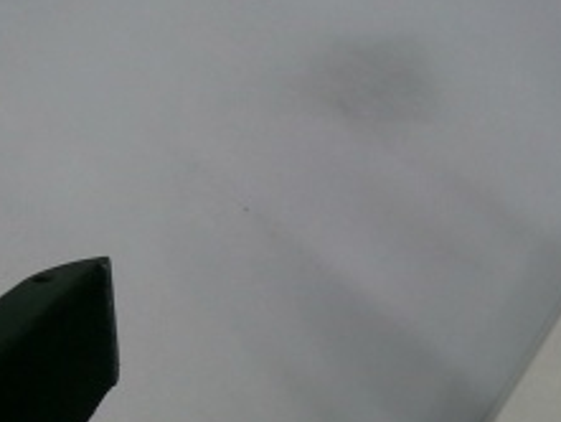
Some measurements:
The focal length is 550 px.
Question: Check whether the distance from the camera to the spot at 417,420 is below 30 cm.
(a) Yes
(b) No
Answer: a

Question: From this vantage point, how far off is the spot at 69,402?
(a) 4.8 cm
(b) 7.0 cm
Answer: b

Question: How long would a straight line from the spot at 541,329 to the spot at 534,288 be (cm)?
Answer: 1.6 cm

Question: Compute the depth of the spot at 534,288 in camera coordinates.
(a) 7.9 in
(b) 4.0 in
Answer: a

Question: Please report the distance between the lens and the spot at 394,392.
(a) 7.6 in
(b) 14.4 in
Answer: a

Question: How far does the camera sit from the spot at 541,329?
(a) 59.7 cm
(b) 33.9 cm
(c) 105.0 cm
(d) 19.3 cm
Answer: d

